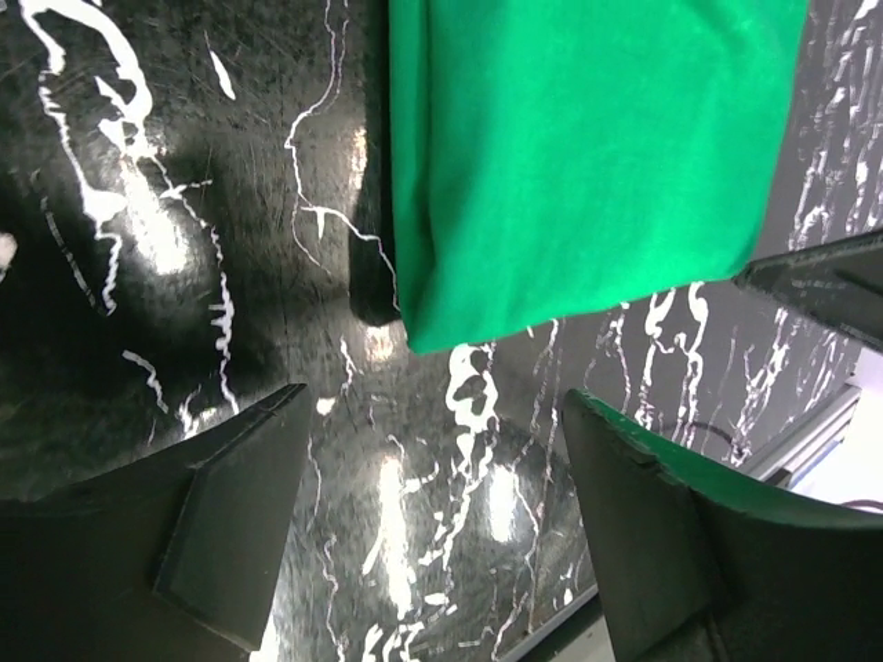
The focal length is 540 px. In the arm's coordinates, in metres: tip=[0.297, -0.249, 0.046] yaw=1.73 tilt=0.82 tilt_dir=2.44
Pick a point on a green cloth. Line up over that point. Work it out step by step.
Green cloth: pixel (587, 145)
Going straight down, the gripper lands at: (368, 363)
Gap right in the image ≈ 0.068 m
Gap up in the image ≈ 0.068 m
Image right, in the arm's axes = (cos(yaw), sin(yaw)) = (cos(1.73), sin(1.73)) = (-0.159, 0.987)
Image up, in the arm's axes = (-sin(yaw), cos(yaw)) = (-0.987, -0.159)
Move = gap right × image right + gap up × image up = 0.068 × (-0.159, 0.987) + 0.068 × (-0.987, -0.159) = (-0.078, 0.056) m
New position = tip + move = (0.297, -0.249) + (-0.078, 0.056) = (0.219, -0.193) m
Length of the move = √((-0.078)² + 0.056²) = 0.096 m
Lined up before moving (within 0.02 m)? 0.096 ≥ 0.02, so no
